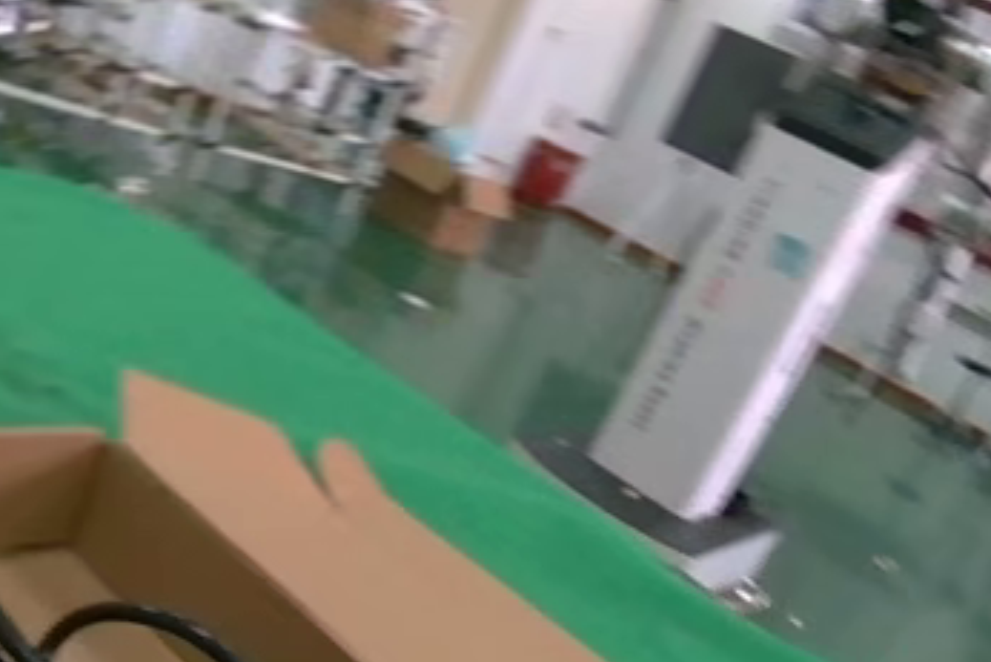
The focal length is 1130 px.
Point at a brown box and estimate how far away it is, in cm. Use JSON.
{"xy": [428, 196], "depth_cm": 551.6}
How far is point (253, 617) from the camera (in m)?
0.412
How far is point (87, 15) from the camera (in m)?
4.455
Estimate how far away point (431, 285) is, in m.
4.761
